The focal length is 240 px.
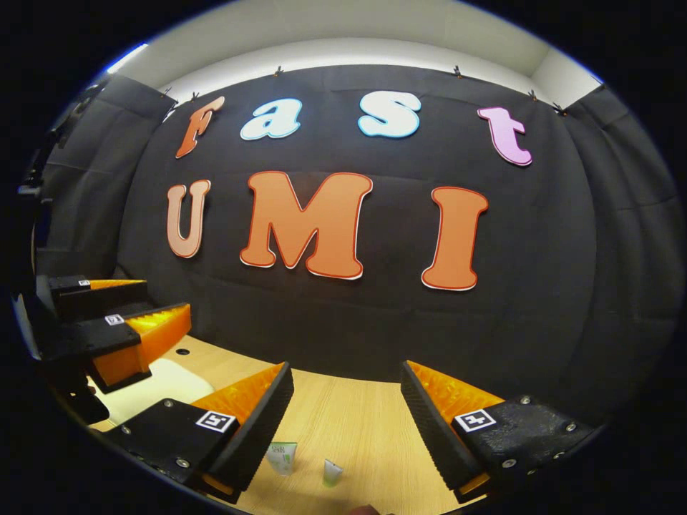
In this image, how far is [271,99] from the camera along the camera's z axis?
0.624 metres

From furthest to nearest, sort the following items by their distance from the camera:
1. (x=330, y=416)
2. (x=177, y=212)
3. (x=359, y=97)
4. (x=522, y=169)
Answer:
(x=177, y=212)
(x=359, y=97)
(x=522, y=169)
(x=330, y=416)

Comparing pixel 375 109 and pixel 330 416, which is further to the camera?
pixel 375 109

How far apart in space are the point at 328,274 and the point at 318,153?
38.6 cm

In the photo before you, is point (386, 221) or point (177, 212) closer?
point (386, 221)

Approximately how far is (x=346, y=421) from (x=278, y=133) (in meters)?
0.941

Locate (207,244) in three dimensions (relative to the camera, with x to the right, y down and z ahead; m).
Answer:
(-0.448, -0.051, 0.662)

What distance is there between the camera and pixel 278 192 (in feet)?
1.983

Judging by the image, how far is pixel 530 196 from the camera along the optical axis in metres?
0.484

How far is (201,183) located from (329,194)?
0.474 metres

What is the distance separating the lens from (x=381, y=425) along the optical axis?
1.314 ft

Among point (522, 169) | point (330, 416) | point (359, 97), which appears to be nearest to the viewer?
point (330, 416)

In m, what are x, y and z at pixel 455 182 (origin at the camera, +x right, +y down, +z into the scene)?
(0.294, -0.229, 0.527)

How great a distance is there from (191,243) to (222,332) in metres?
0.367

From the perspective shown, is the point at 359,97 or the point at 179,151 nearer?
the point at 359,97

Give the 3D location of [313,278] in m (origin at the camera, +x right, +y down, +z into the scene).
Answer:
(-0.081, 0.063, 0.605)

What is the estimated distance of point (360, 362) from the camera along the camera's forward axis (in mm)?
611

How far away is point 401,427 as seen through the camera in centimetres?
39.0

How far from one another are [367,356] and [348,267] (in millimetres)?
302

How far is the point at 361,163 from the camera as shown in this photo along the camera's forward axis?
569mm

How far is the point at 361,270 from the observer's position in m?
0.577

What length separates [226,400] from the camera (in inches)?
3.27

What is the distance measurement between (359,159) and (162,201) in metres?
0.809
